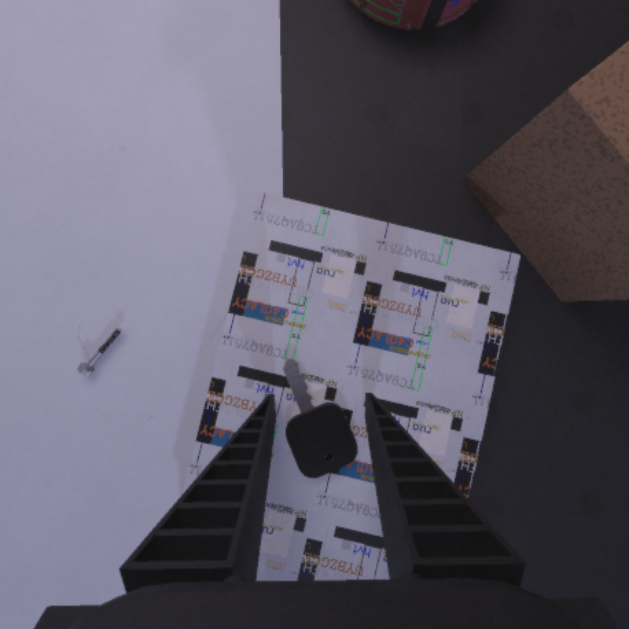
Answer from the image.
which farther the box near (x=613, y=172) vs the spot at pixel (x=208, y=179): the spot at pixel (x=208, y=179)
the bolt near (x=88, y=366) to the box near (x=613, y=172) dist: 22.9 cm
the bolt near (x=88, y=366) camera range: 17.9 cm
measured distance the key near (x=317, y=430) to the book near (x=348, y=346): 3.7 cm
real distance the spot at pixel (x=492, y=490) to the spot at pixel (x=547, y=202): 14.1 cm
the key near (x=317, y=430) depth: 15.5 cm
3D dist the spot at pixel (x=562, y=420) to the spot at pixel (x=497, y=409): 3.4 cm
